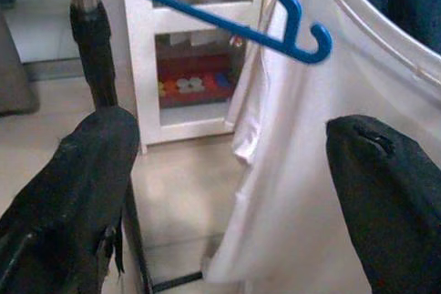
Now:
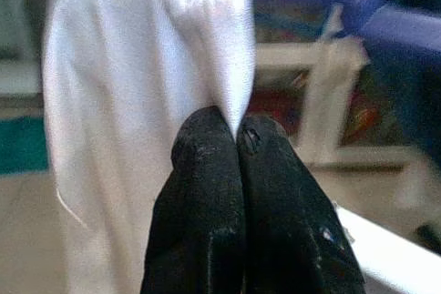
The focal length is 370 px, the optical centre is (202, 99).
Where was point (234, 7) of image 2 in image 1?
moved
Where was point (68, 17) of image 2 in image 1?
moved
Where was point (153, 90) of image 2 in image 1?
out of view
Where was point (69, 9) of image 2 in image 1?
moved
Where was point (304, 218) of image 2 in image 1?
on the gripper
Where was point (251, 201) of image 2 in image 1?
on the gripper
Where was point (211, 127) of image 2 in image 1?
on the gripper
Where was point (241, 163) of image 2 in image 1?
on the gripper
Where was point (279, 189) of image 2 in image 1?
on the gripper
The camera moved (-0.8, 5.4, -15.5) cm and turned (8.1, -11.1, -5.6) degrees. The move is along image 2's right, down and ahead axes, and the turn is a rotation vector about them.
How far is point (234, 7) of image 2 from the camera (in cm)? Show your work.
Same point in image 1: it moved, so can't triangulate
Estimated depth ≈ 8.6 cm
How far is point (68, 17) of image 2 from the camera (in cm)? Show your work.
Same point in image 1: it moved, so can't triangulate
Estimated depth ≈ 11.4 cm
